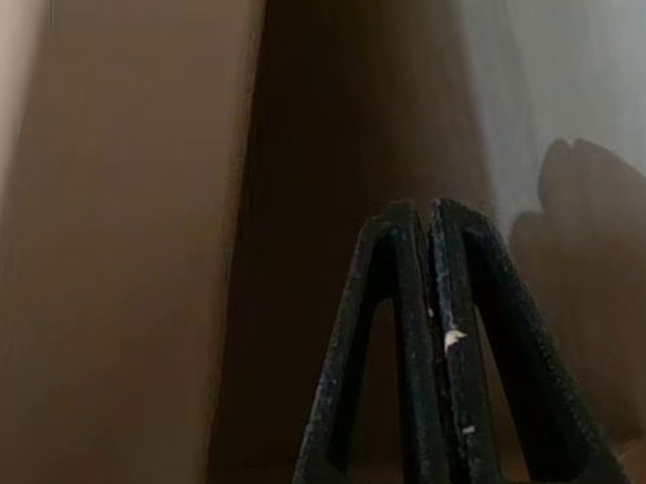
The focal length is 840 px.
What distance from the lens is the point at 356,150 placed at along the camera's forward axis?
0.726ft

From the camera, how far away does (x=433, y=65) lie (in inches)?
7.83

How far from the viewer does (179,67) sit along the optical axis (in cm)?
15.0

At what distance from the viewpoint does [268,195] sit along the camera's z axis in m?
0.25

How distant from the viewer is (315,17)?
228mm
